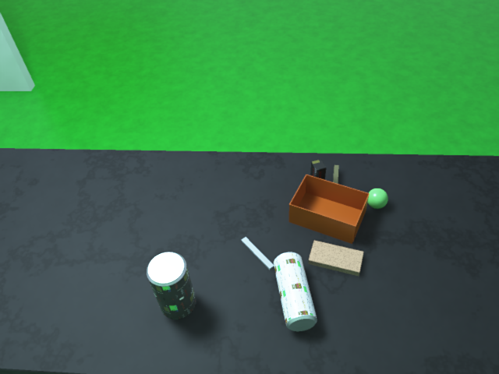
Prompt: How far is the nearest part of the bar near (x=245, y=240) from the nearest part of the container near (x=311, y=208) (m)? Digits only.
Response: 0.095

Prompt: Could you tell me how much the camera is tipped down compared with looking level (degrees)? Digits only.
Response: 47

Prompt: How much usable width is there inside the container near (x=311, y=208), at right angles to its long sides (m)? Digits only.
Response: 0.089

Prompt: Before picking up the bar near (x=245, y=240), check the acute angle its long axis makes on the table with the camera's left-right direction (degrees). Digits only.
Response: 52

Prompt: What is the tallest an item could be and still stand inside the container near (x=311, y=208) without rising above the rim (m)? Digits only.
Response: 0.056

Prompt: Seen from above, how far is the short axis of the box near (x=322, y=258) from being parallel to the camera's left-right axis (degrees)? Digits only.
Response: 69

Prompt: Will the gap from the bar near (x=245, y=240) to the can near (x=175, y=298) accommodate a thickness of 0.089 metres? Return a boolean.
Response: True

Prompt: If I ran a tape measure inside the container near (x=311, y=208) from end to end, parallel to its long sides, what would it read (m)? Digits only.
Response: 0.134

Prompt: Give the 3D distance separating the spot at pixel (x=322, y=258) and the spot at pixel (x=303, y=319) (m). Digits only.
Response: 0.152

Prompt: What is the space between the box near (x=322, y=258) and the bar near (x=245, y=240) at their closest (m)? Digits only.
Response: 0.066

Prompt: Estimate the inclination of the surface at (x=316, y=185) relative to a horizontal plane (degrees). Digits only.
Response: 90

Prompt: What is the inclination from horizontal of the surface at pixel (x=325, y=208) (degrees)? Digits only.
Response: 0

